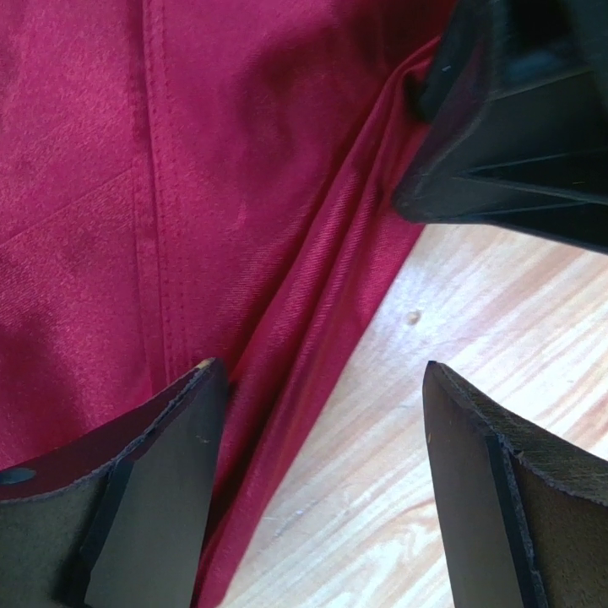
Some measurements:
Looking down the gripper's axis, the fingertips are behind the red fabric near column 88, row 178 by 59 mm.
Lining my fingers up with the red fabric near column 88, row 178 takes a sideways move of 74 mm left.
